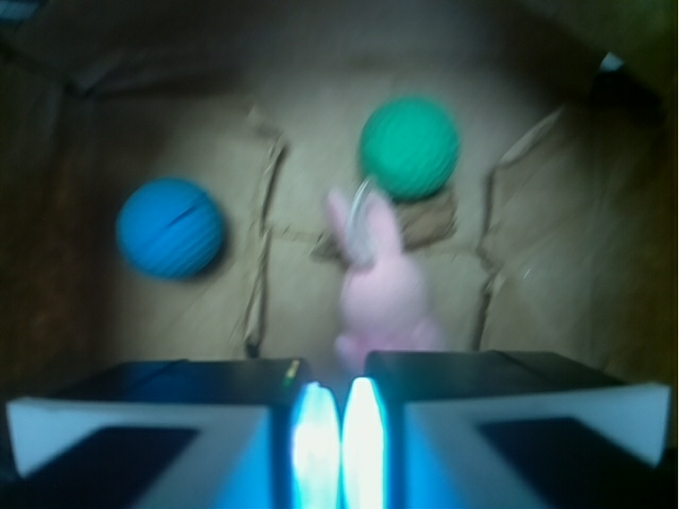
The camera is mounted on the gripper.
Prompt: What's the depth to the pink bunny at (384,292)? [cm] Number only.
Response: 13.2

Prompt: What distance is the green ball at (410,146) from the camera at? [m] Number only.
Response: 0.127

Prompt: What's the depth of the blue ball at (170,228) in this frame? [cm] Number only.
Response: 13.3

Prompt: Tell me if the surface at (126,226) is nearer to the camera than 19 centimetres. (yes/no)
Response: Yes

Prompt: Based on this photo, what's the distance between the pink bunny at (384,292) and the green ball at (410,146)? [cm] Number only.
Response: 5.4

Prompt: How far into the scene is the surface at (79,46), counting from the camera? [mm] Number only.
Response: 124

